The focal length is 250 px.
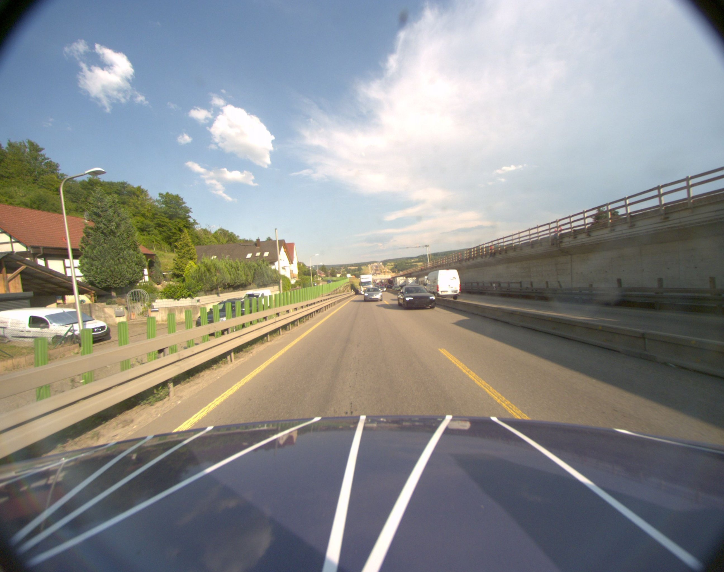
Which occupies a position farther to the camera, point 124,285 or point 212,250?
point 212,250

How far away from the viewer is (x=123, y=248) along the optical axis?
58.6ft

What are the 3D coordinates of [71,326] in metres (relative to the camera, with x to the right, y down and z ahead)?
(-13.81, 1.80, 12.05)

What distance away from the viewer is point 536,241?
22446mm

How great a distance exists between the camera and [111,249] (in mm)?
17211

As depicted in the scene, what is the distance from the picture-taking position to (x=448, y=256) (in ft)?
152

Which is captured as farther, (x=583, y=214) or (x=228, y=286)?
(x=228, y=286)

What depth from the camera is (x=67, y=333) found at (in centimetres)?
1158

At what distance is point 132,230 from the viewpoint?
19.3 metres

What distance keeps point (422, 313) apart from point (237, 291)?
736 inches

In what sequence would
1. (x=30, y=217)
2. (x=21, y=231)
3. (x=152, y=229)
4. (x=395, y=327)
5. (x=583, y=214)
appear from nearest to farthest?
1. (x=395, y=327)
2. (x=583, y=214)
3. (x=21, y=231)
4. (x=30, y=217)
5. (x=152, y=229)

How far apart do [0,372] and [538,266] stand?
3288 centimetres

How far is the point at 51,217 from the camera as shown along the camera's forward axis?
2330 cm

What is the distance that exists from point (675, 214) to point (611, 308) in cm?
535

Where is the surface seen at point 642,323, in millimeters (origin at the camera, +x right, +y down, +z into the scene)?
(9513, 1186, 8673)

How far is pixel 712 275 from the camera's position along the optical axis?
12.0 meters

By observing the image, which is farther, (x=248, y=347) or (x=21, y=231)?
(x=21, y=231)

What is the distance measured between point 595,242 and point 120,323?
106ft

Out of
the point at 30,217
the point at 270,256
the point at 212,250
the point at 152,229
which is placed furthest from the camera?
the point at 152,229

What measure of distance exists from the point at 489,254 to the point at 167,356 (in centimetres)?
3316

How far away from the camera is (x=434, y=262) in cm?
5564

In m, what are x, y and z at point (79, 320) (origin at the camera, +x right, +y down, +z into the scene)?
(-14.11, 1.56, 12.63)

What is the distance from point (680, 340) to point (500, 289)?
22763mm
